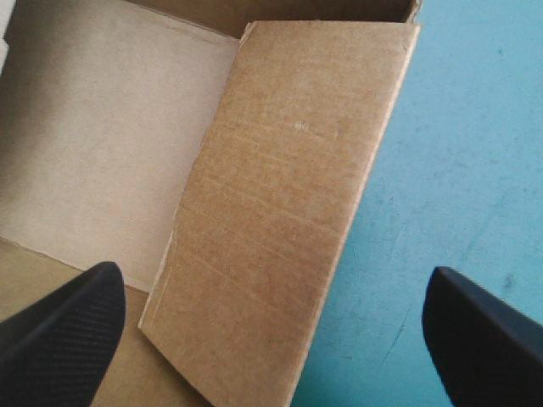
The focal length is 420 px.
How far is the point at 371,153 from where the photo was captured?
0.148 m

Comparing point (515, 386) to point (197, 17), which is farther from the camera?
point (197, 17)

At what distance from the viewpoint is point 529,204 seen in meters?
0.262

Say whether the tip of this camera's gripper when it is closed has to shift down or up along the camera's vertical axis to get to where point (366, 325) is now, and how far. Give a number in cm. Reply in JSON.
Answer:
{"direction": "down", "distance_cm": 5.8}

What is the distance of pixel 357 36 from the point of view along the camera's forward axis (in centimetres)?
16.4

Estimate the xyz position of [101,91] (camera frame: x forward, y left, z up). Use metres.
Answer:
(0.282, 0.113, 0.061)

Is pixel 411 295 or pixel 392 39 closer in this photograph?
pixel 392 39

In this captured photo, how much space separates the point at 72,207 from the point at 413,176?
0.733 ft

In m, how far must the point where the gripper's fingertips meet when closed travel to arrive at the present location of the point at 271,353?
0.043

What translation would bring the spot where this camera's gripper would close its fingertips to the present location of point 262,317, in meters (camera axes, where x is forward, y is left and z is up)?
(0.037, 0.004, -0.019)

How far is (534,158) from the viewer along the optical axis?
0.263 m

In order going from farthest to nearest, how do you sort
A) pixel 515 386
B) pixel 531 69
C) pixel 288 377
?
pixel 531 69 > pixel 288 377 > pixel 515 386

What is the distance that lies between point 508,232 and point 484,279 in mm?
33

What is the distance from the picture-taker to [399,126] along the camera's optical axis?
26.9 centimetres

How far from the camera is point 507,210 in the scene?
10.36 inches

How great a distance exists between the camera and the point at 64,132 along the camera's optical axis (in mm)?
282

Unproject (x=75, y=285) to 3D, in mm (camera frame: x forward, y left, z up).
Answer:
(102, 47, -24)

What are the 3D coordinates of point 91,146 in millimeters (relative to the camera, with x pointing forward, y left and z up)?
(281, 119, 25)

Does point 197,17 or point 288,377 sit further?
point 197,17

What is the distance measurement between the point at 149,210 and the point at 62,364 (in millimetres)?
192

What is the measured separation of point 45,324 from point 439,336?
9.5cm

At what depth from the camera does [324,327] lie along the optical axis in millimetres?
269

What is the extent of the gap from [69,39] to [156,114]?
7.9cm

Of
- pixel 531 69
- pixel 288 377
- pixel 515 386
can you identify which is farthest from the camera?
pixel 531 69

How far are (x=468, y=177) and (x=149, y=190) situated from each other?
0.205 metres

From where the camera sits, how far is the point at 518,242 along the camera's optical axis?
0.861 ft

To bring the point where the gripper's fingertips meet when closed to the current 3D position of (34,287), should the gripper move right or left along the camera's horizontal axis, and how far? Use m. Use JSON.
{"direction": "left", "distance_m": 0.130}
